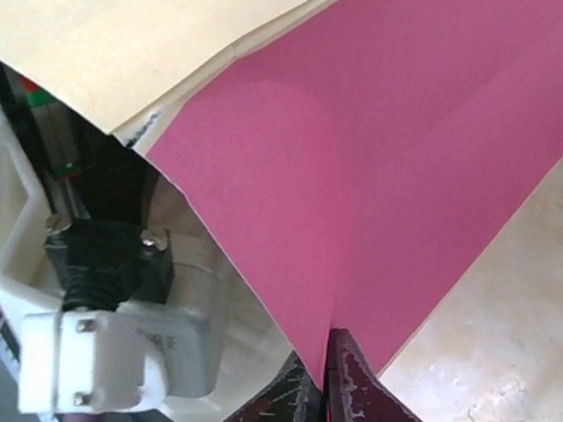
From the viewpoint of this photo, the spot at pixel (393, 370) is 31.7 cm away.
The distance from the spot at pixel (56, 411) to the spot at pixel (13, 387) is 41.5 cm.
Measured from the camera, the spot at pixel (175, 357) is 14.0 cm away.
The distance of the spot at pixel (175, 357) from the spot at pixel (393, 370) is about 20.2 cm.
Comparing the spot at pixel (299, 330) with the spot at pixel (545, 358), the object at greater depth is the spot at pixel (545, 358).
Taking depth into account, the spot at pixel (153, 244) and the spot at pixel (299, 330) are 3.9 cm apart.
The distance between the camera and the spot at pixel (56, 411) comes out to 11.2 cm.
Depth comparison of the spot at pixel (153, 244) and the spot at pixel (13, 387): the farther is the spot at pixel (13, 387).
